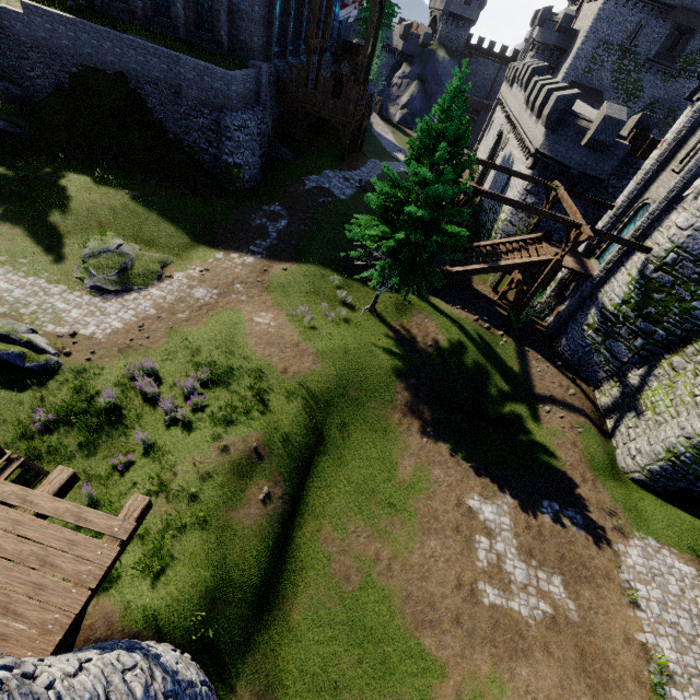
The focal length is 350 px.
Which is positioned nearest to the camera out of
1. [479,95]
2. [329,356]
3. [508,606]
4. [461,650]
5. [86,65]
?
[461,650]

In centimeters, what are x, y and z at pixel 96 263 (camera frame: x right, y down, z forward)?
(-1245, -427, 1720)

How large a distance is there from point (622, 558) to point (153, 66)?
34.6 m

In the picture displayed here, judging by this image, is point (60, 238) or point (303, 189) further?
point (303, 189)

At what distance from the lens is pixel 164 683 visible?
5.07 metres

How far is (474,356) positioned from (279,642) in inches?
586

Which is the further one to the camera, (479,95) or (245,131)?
(479,95)

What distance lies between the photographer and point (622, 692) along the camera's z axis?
33.4 feet

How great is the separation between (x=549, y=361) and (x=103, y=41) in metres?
32.9

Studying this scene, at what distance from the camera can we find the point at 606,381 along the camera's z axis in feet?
64.4

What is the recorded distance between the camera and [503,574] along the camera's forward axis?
1208cm

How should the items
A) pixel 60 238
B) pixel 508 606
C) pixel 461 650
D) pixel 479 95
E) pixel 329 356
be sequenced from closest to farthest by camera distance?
1. pixel 461 650
2. pixel 508 606
3. pixel 329 356
4. pixel 60 238
5. pixel 479 95

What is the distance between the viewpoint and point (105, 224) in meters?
20.3

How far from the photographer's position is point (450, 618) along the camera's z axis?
10.9 m

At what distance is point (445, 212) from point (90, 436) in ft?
51.0

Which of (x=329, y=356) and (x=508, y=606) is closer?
(x=508, y=606)

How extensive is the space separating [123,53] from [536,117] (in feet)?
92.7

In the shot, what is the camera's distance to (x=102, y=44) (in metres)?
21.3

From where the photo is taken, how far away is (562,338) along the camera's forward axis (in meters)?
21.8

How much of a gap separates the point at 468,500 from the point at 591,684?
5.72m

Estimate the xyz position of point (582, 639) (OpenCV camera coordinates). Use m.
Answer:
(7.40, 9.21, 11.15)

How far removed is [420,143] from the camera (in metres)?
13.4

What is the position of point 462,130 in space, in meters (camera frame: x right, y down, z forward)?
(4.25, -8.32, 13.28)
